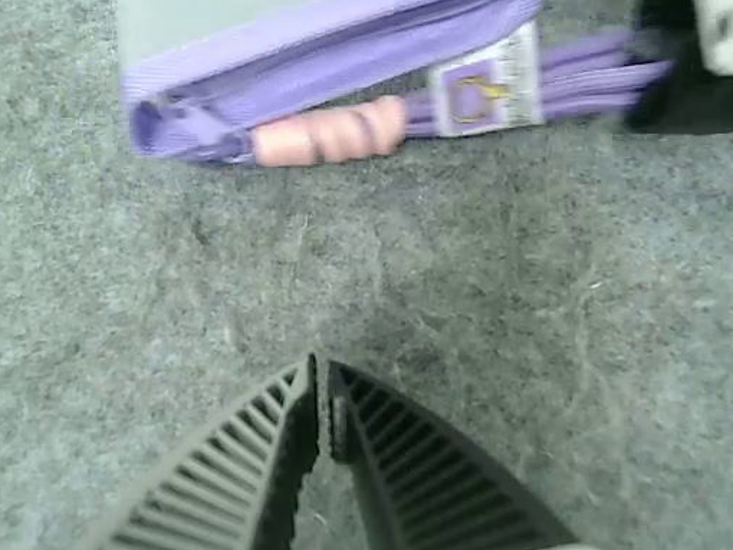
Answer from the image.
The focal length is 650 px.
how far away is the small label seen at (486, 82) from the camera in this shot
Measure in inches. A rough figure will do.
Roughly 7in
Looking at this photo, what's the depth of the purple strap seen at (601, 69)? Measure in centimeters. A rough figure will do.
Roughly 17cm
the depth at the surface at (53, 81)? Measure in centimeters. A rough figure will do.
Roughly 20cm
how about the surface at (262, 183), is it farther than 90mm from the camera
Yes
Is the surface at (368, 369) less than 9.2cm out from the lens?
No
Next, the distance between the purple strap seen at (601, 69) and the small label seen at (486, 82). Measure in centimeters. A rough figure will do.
Roughly 3cm
